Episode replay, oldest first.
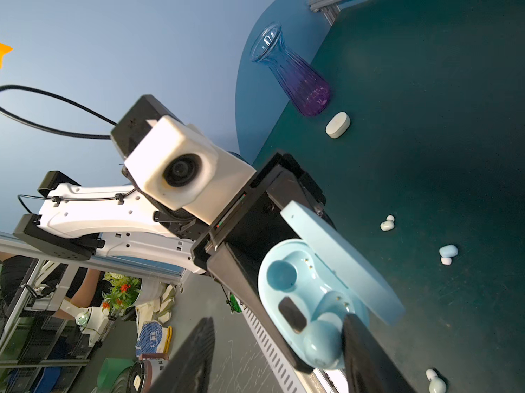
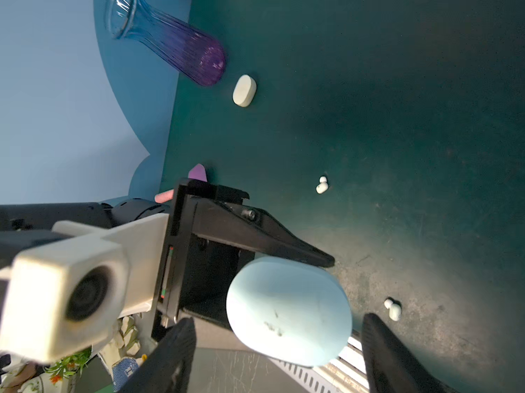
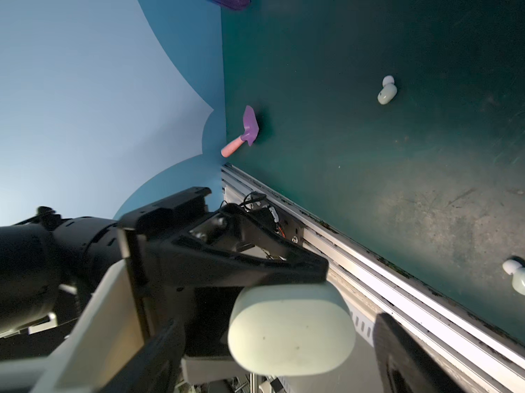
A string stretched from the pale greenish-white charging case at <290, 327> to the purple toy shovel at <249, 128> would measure 471 millimeters.
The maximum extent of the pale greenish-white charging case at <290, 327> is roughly 56 millimeters.
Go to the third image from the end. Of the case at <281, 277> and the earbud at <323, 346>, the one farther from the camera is the case.
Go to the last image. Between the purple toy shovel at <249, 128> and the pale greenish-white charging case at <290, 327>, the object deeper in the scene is the purple toy shovel.
